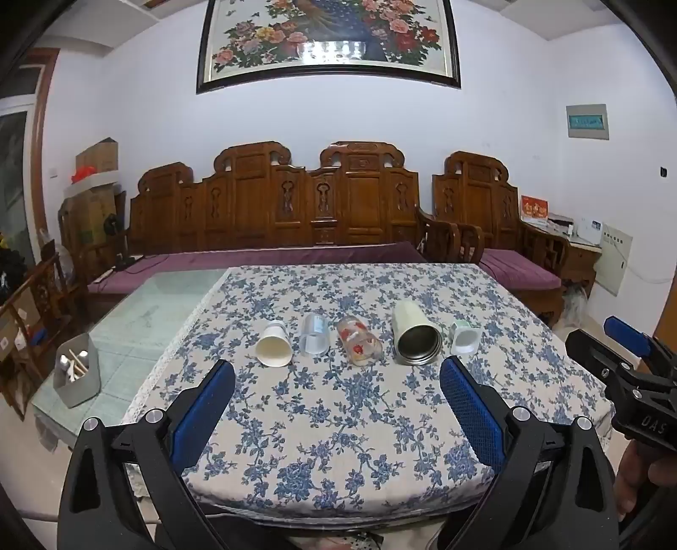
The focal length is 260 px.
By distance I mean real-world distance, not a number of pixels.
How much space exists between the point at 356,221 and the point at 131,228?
67.24 inches

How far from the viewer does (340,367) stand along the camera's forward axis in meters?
0.47

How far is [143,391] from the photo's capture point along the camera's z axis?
14.60 inches

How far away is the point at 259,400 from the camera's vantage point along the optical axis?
397 mm

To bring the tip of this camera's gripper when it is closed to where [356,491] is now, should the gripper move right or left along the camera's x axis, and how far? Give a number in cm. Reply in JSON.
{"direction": "right", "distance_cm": 2.3}

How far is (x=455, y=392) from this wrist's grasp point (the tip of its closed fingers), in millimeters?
61

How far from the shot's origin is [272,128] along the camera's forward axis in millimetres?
1389

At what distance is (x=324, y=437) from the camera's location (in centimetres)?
33.6

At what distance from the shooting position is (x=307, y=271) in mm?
894

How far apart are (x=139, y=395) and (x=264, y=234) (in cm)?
130.1

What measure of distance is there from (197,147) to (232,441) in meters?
1.80

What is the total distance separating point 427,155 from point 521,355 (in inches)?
56.37

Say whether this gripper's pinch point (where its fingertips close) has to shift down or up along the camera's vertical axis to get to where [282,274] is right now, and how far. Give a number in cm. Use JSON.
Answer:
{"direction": "up", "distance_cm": 8.0}

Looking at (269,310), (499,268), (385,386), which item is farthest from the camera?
(499,268)

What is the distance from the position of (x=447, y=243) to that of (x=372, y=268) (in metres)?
0.43

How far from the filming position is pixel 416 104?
1326 mm

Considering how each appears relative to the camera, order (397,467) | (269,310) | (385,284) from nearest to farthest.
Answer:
(397,467) → (269,310) → (385,284)

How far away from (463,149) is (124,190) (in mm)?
2578

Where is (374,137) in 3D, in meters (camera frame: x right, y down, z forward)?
(0.229, -0.939, 1.427)

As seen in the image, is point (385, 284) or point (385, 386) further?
point (385, 284)

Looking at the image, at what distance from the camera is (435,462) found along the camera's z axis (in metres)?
0.28

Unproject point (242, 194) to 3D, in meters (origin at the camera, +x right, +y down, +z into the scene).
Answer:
(-0.605, -0.591, 1.498)

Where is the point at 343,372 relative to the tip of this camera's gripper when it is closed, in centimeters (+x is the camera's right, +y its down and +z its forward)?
(1.1, 12.3, 33.4)

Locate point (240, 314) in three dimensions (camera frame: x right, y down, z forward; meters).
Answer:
(-0.248, 0.070, 0.628)

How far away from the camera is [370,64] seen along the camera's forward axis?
120.8 centimetres

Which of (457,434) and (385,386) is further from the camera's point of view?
(385,386)
